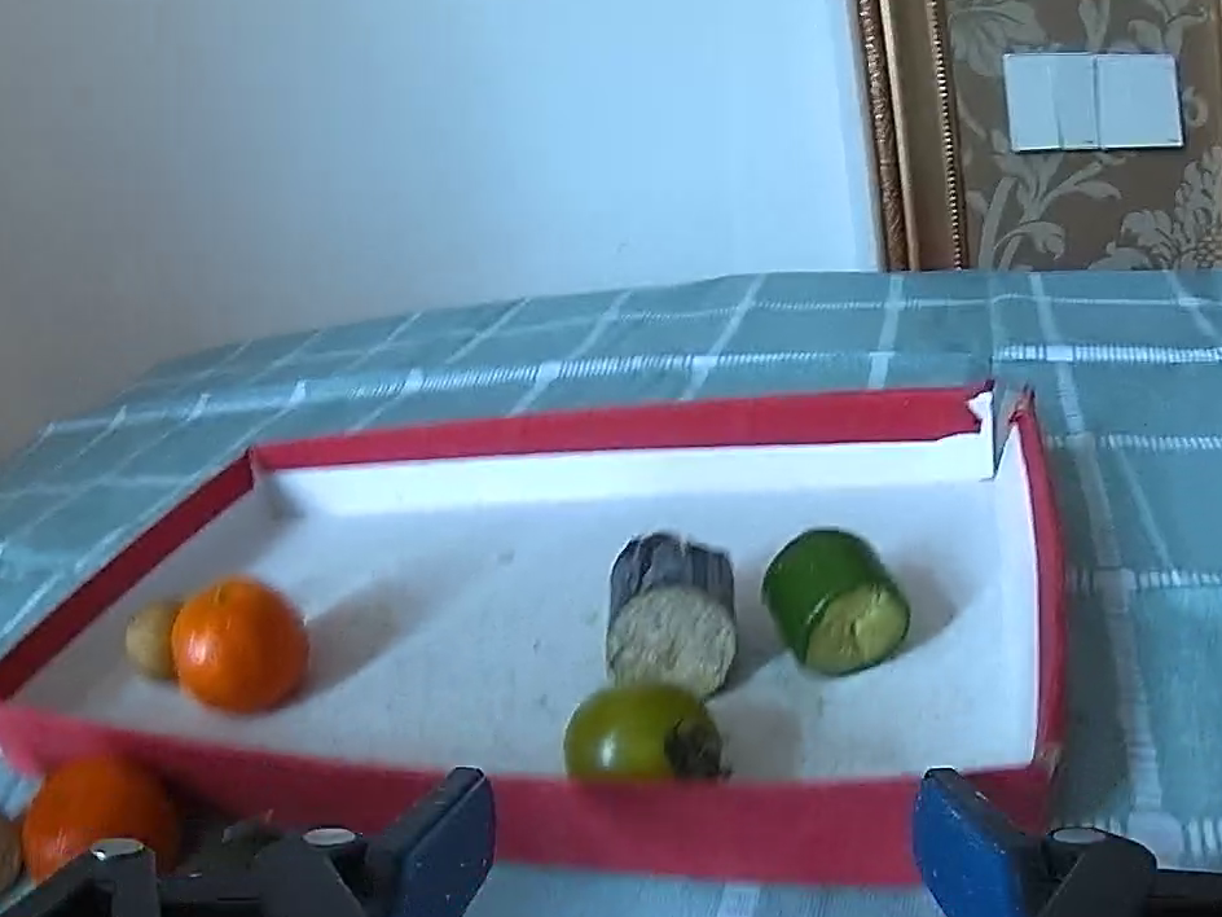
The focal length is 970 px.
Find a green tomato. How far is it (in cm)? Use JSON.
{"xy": [624, 731], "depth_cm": 20.1}
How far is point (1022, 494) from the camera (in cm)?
28.5
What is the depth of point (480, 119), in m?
0.820
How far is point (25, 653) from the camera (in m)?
0.267
